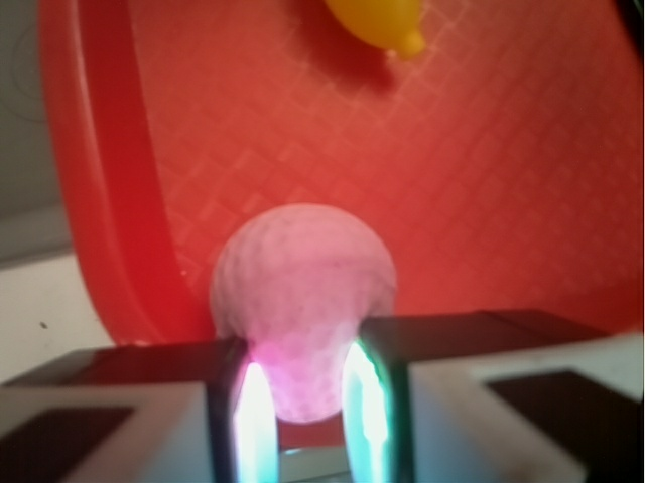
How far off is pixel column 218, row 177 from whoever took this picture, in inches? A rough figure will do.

About 4 inches.

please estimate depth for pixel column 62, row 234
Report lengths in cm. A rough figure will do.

About 9 centimetres.

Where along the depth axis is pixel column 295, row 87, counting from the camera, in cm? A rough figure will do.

About 9 centimetres.

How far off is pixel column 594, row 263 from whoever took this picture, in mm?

About 102 millimetres.

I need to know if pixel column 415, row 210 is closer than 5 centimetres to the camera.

Nope.

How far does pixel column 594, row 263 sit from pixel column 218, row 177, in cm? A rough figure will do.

About 12 centimetres.

